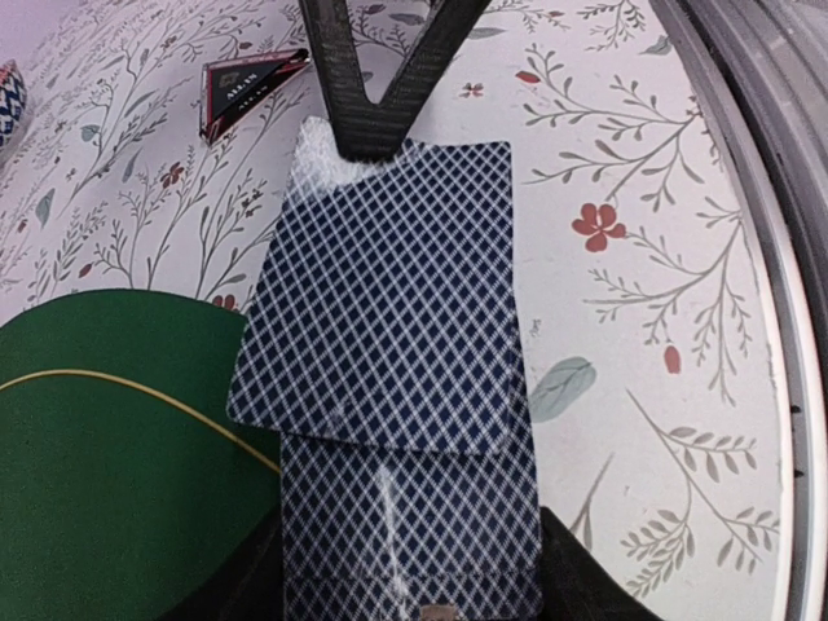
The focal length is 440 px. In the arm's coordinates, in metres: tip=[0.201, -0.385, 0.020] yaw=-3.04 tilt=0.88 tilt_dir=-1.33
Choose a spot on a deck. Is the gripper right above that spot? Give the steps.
Deck: pixel (414, 558)
Going straight down, the gripper lands at: (412, 528)
Offset right in the picture ≈ 0.004 m
Offset up in the picture ≈ -0.004 m
Picture right, in the arm's axes = (cos(yaw), sin(yaw)) = (cos(-3.04), sin(-3.04)) = (-0.995, -0.101)
Picture up, in the arm's axes = (-sin(yaw), cos(yaw)) = (0.101, -0.995)
Move = offset right × picture right + offset up × picture up = 0.004 × (-0.995, -0.101) + (-0.004) × (0.101, -0.995) = (-0.004, 0.004) m
Goal = tip + move = (0.201, -0.385) + (-0.004, 0.004) = (0.197, -0.381) m
Length of the move = √((-0.004)² + 0.004²) = 0.006 m
Lined up (within 0.02 m)? 0.006 < 0.02, so yes
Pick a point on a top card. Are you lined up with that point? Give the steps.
Top card: pixel (390, 298)
Going straight down, the gripper lands at: (412, 528)
Offset right in the picture ≈ -0.001 m
Offset up in the picture ≈ 0.049 m
Picture right, in the arm's axes = (cos(yaw), sin(yaw)) = (cos(-3.04), sin(-3.04)) = (-0.995, -0.101)
Picture up, in the arm's axes = (-sin(yaw), cos(yaw)) = (0.101, -0.995)
Move = offset right × picture right + offset up × picture up = -0.001 × (-0.995, -0.101) + 0.049 × (0.101, -0.995) = (0.006, -0.049) m
Goal = tip + move = (0.201, -0.385) + (0.006, -0.049) = (0.207, -0.434) m
Length of the move = √(0.006² + (-0.049)²) = 0.049 m
Lined up (within 0.02 m)? 0.049 ≥ 0.02, so no
